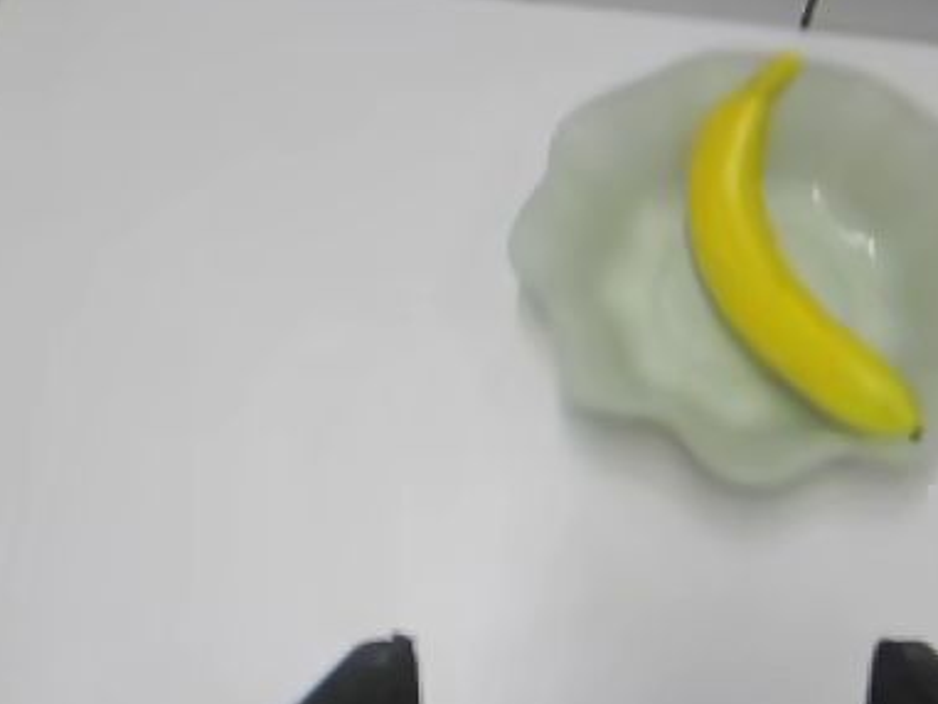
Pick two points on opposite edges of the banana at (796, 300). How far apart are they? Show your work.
Physical span ≈ 15.4 cm
Endpoints: (726, 98), (837, 419)
Apparent span = √((837 - 726)² + (419 - 98)²) = 340 px
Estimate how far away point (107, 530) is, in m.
0.49
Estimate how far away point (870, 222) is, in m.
0.57
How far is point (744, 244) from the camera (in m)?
0.52
